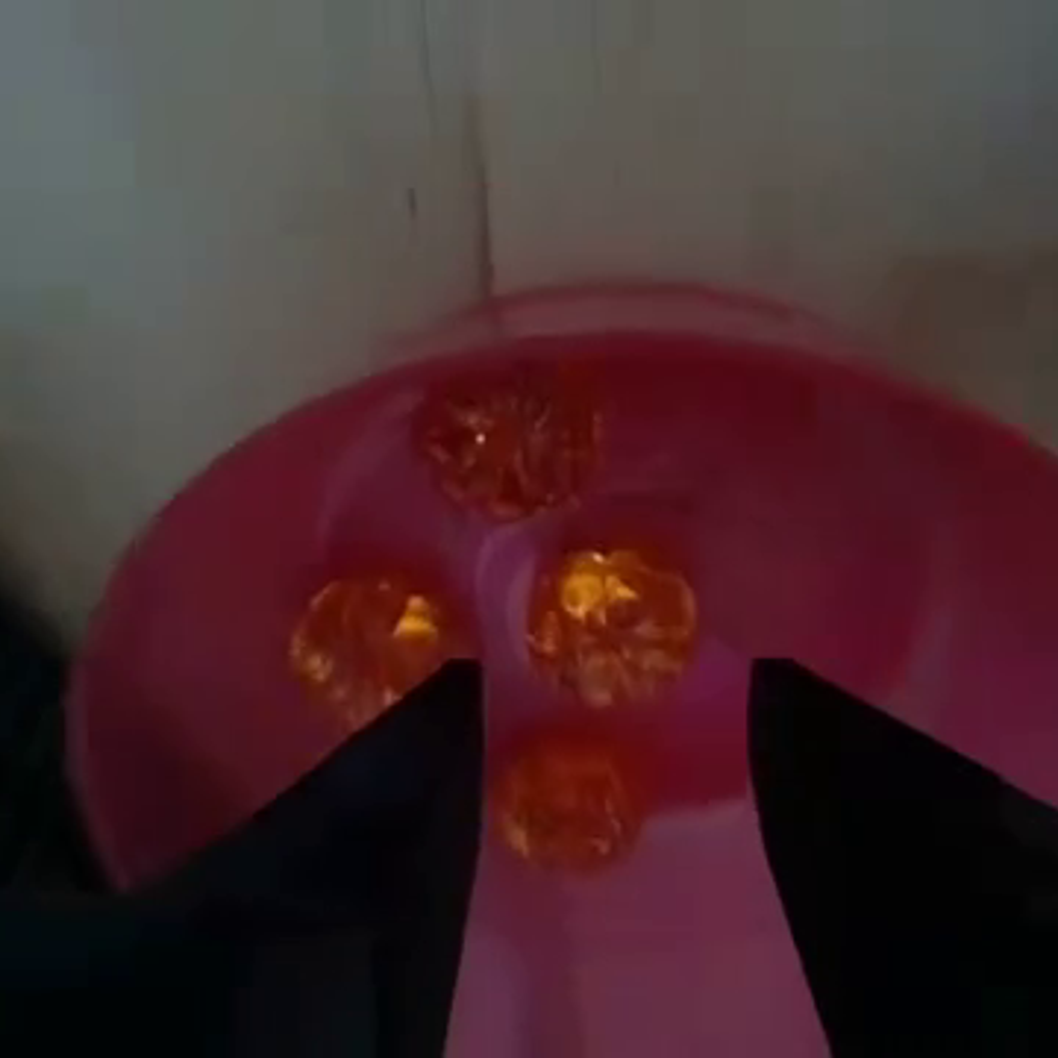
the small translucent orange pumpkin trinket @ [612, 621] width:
0.9 inches
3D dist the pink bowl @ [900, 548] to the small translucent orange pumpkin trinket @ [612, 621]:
1.6 inches
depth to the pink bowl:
5.3 inches
